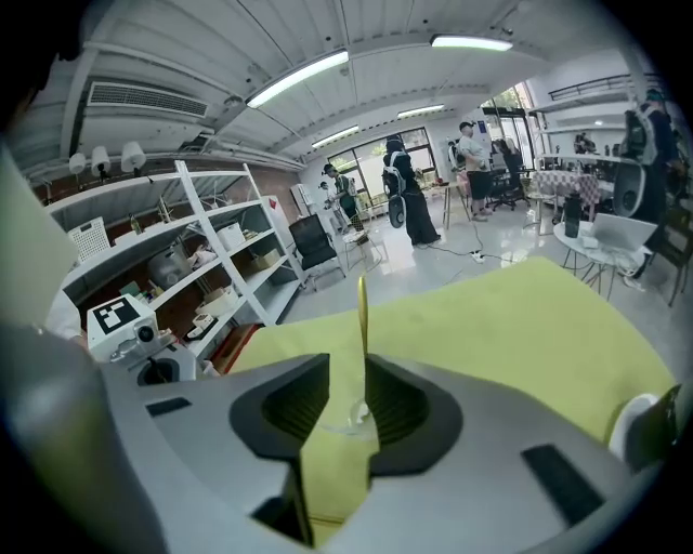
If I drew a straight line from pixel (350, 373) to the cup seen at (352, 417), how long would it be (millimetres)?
Somewhere around 66 millimetres.
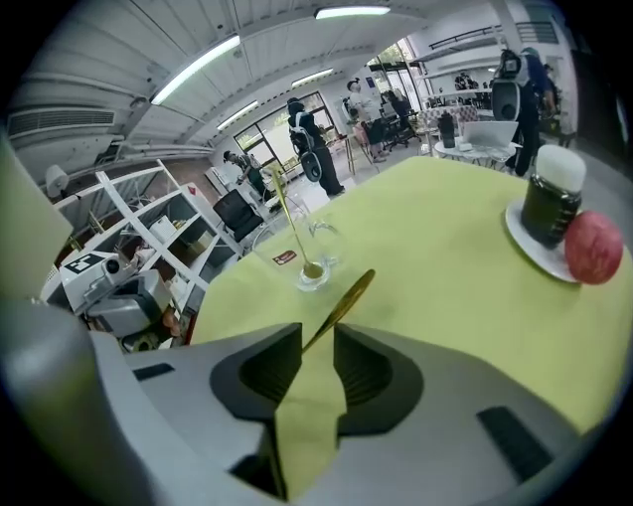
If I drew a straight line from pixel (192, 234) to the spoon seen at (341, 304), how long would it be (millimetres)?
Somewhere around 2424 millimetres.
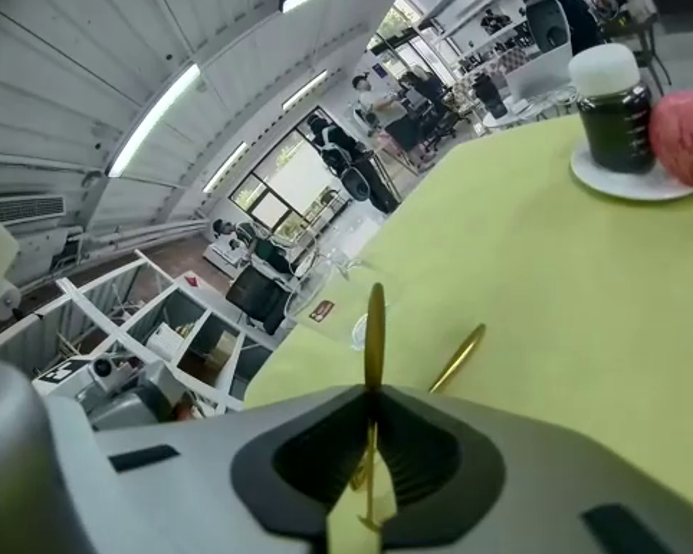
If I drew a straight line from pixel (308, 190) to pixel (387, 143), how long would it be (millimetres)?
Somewhere around 2061 millimetres.
